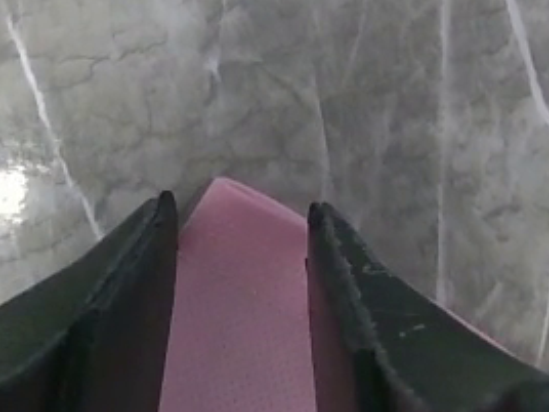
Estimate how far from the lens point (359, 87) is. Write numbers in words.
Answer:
sixteen centimetres
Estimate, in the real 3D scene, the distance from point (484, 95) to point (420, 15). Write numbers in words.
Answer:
two centimetres
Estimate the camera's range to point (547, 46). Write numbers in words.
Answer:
seventeen centimetres
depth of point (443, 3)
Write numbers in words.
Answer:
seventeen centimetres
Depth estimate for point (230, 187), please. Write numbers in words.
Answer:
sixteen centimetres
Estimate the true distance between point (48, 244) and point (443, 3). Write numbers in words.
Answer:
nine centimetres
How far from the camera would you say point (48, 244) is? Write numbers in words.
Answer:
sixteen centimetres
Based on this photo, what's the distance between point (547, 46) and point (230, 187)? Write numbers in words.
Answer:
seven centimetres
